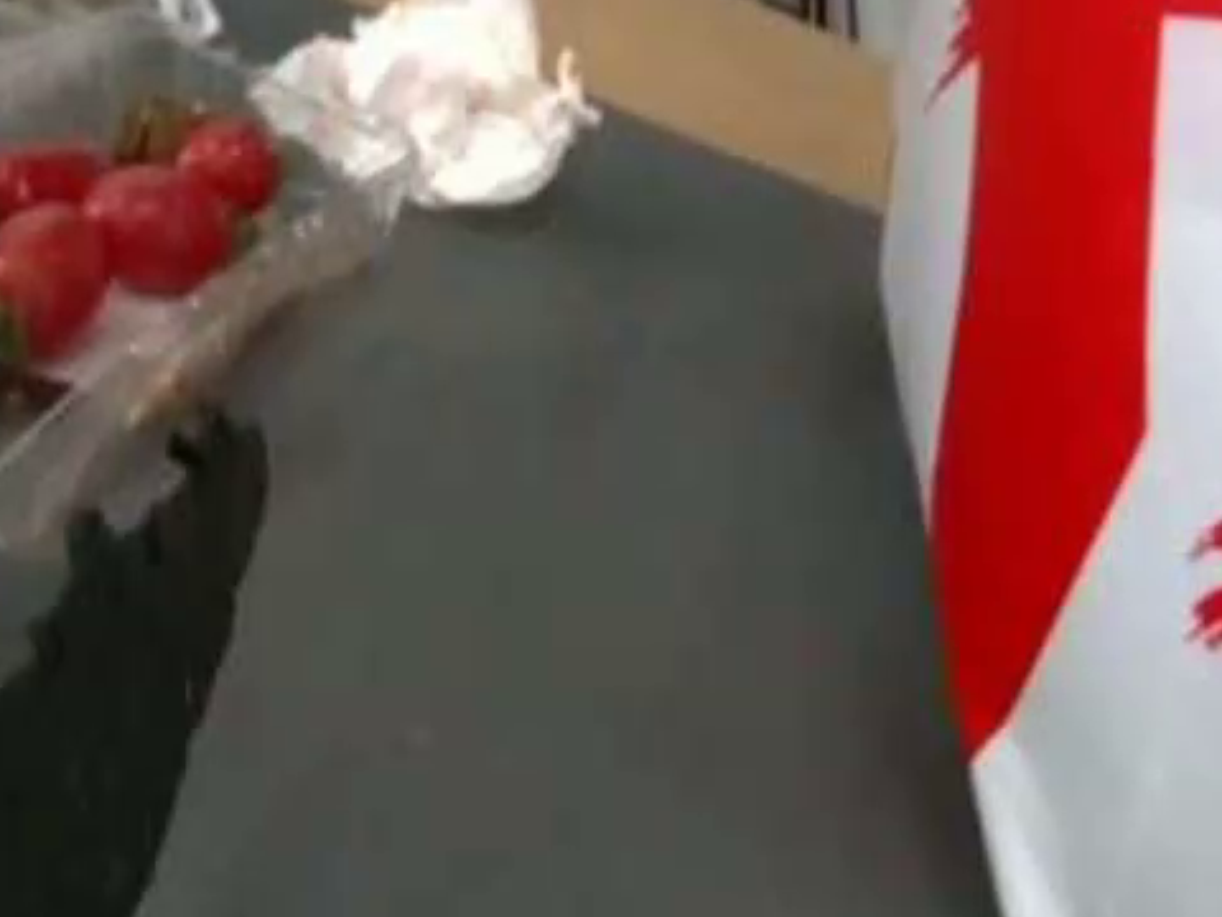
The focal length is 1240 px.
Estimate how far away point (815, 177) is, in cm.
57.8
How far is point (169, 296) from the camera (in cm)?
30.9
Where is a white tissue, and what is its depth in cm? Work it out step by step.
Location: (441, 64)
Edge pixels: (386, 11), (524, 200)
Span in pixels = √((524 - 386)² + (200 - 11)²) = 234 px
True span ≈ 7.8 cm
Depth = focal length · true span / span in pixels = 1240 · 7.8 / 234 = 41.3 cm
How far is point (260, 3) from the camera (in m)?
0.518
